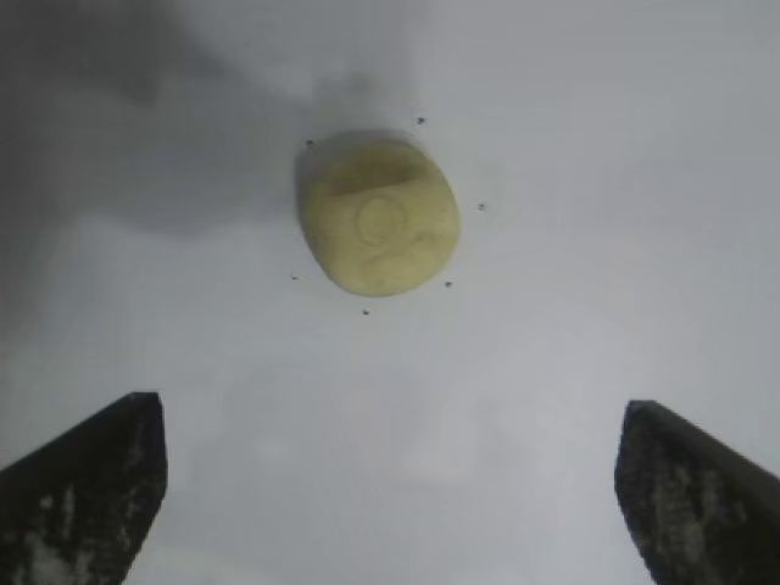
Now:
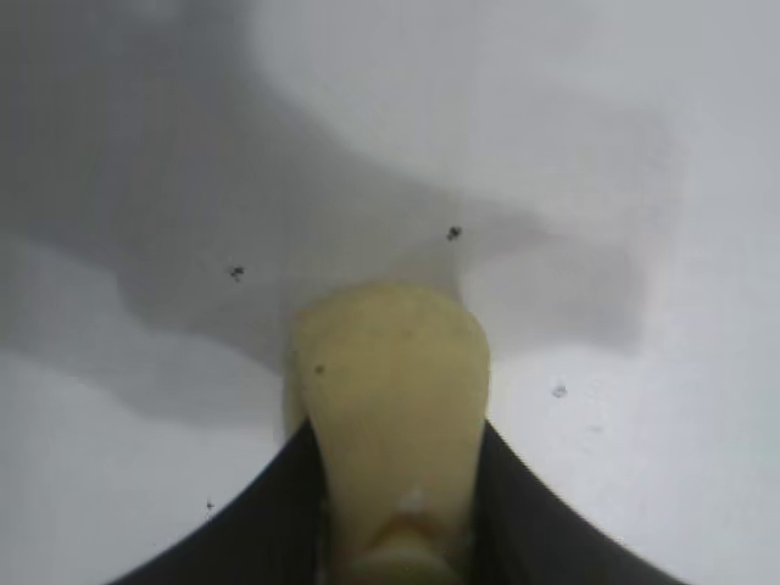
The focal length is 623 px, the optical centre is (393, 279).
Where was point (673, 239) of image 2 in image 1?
[531, 117]
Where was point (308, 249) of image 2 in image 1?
[348, 124]
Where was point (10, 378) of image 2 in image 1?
[192, 196]
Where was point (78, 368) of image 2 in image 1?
[228, 190]
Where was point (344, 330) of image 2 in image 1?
[368, 153]
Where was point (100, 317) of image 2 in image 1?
[241, 162]
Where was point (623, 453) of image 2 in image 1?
[513, 235]
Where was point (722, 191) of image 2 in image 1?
[553, 92]
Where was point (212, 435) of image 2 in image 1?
[297, 228]
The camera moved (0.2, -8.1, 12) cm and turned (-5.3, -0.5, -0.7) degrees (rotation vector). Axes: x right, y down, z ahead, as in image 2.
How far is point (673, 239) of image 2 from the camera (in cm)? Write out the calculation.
In image 1: (531, 117)
Lens distortion: small
Without the rotation = (531, 117) rotated by (5.3, 0.5, 0.7) degrees = (543, 55)
Parallax in y = 55 - 239 = -184 px
Pixels from centre = 55 - 279 = -224 px
Depth = (focal length × move down - pixels from centre × move ahead) / parallax = (623 × (-8.1) - (-224) × 12) / (-184) = (-5046.3 - (-2688)) / (-184) = -2358.3 / (-184) = 12.8 cm
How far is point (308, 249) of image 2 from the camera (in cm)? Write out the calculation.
In image 1: (348, 124)
Lens distortion: small
Without the rotation = (348, 124) rotated by (5.3, 0.5, 0.7) degrees = (355, 61)
Parallax in y = 61 - 249 = -188 px
Pixels from centre = 61 - 279 = -218 px
Depth = (focal length × move down - pixels from centre × move ahead) / parallax = (623 × (-8.1) - (-218) × 12) / (-188) = (-5046.3 - (-2616)) / (-188) = -2430.3 / (-188) = 12.9 cm
